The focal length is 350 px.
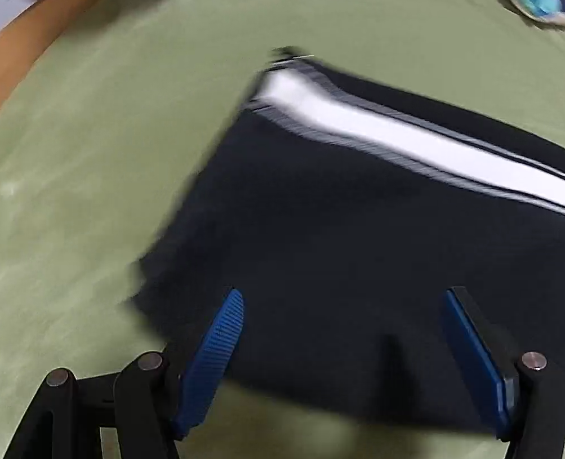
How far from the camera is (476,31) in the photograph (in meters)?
0.346

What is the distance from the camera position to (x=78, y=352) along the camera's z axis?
157 mm

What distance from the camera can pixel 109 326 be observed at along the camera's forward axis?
16.7cm

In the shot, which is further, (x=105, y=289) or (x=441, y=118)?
(x=441, y=118)

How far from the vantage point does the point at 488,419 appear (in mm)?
61

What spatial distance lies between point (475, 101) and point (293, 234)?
22.4 cm

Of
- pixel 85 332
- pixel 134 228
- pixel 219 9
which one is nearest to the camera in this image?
pixel 85 332

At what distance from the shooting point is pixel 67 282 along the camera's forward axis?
0.578 feet

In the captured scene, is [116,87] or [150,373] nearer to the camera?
[150,373]

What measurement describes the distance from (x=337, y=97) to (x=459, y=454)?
235mm

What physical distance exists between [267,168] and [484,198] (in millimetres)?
139

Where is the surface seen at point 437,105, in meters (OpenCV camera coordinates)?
(0.111, -0.091, 0.223)

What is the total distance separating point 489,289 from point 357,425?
105mm

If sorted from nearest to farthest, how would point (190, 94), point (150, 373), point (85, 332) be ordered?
1. point (150, 373)
2. point (85, 332)
3. point (190, 94)

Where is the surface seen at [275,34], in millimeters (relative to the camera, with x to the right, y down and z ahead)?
(-14, -194, 310)

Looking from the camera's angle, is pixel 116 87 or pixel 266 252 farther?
pixel 116 87

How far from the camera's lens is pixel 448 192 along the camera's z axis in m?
0.197

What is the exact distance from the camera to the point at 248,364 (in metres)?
0.157

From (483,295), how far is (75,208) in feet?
0.844

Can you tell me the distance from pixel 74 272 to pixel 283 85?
7.11 inches

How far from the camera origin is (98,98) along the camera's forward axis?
0.839 feet

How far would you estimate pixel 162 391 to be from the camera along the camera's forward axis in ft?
0.238

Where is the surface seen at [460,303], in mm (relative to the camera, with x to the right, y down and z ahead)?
(53, 24, 93)
